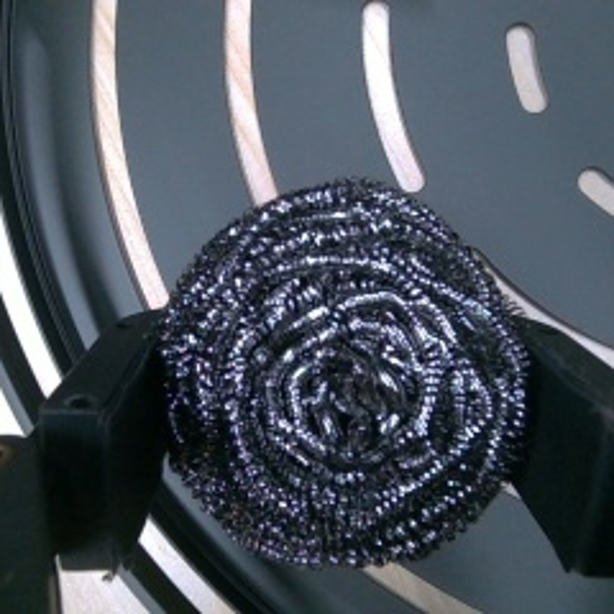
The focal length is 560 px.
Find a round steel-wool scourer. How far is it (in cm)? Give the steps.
Position in the image: (344, 351)
Endpoints: (329, 186), (361, 564)
Span in the image = √((361 − 329)² + (564 − 186)²) = 379 px
Physical span ≈ 5.0 cm
Depth = focal length × physical span / span in the image = 560 × 5.0 / 379 = 7.4 cm
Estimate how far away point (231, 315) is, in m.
0.074
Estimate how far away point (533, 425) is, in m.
0.077
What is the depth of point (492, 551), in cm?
15.5
